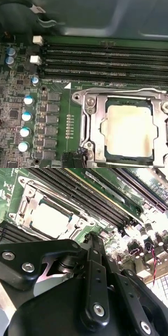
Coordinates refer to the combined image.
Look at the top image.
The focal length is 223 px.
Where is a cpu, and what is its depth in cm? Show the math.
Position in the image: (130, 130)
Opposite edges: (100, 131), (157, 131)
Size in pixels = 157 - 100 = 57 px
Actual size ≈ 5.0 cm
Depth = focal length * actual size / size in pixels = 223 * 5.0 / 57 = 19.6 cm
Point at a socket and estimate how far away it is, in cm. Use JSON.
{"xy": [90, 106], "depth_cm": 20.5}
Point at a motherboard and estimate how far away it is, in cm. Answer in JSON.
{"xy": [4, 99], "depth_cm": 21.5}
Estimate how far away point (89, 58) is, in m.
0.222
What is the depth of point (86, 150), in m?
0.194
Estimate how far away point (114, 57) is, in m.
0.221
